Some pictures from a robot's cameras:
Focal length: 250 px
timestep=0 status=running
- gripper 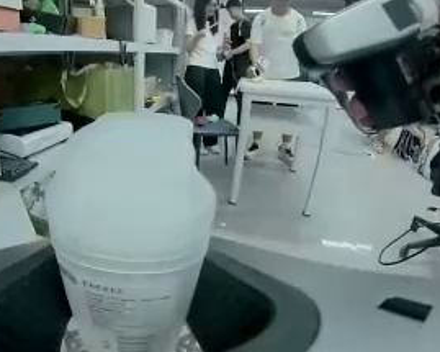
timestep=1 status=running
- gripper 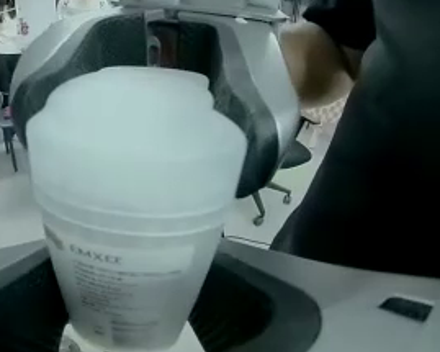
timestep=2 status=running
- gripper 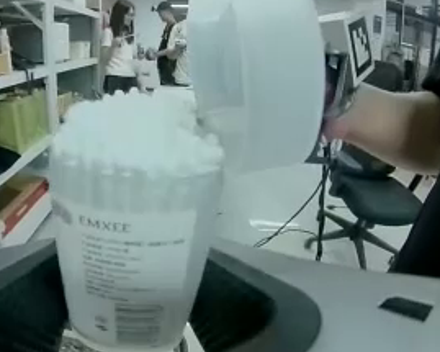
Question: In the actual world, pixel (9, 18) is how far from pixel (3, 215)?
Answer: roughly 4.4 feet

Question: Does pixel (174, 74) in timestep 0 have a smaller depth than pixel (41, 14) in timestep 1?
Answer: yep

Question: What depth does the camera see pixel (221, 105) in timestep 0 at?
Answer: roughly 7.7 feet

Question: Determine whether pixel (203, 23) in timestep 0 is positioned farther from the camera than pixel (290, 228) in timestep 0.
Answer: yep

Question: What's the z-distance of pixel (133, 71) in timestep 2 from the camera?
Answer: roughly 7.0 feet

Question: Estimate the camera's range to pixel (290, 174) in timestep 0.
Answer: roughly 7.5 feet

